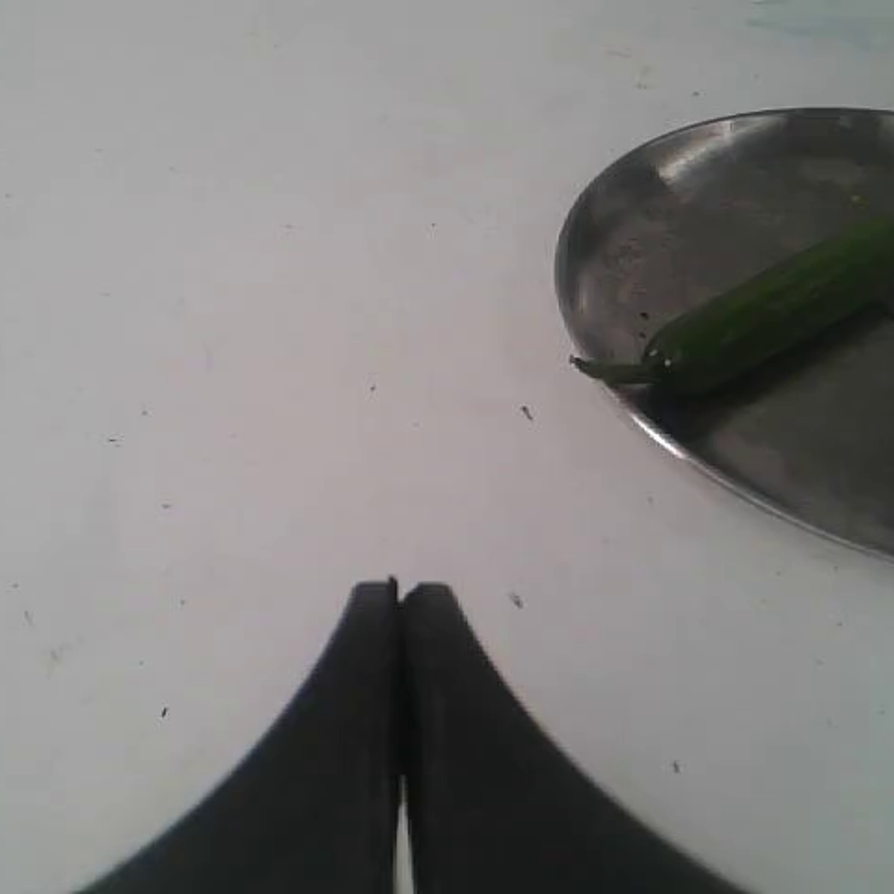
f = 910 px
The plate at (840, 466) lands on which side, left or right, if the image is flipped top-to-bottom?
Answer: Right
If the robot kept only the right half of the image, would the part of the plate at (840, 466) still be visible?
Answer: Yes
